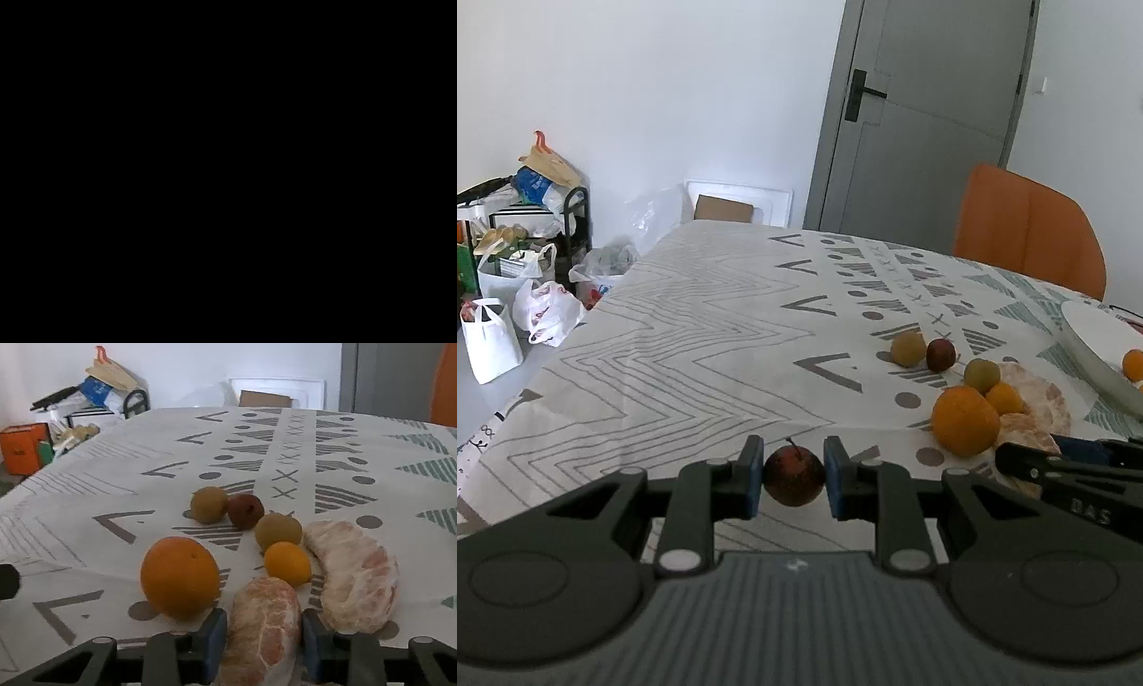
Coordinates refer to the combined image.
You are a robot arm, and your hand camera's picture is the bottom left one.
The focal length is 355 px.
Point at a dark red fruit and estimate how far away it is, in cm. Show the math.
Location: (244, 511)
Opposite edges: (229, 517), (261, 502)
Apparent size = √((261 − 229)² + (517 − 502)²) = 35 px
Real size ≈ 2.4 cm
Distance from the camera = focal length × real size ÷ apparent size = 355 × 2.4 ÷ 35 = 24.3 cm
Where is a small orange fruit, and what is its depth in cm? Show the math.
Location: (287, 564)
Opposite edges: (265, 551), (312, 574)
Apparent size = √((312 − 265)² + (574 − 551)²) = 52 px
Real size ≈ 2.9 cm
Distance from the camera = focal length × real size ÷ apparent size = 355 × 2.9 ÷ 52 = 19.8 cm
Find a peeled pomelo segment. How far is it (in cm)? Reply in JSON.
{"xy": [263, 646], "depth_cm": 12.2}
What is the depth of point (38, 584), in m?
0.20
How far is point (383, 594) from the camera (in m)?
0.17
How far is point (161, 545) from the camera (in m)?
0.18
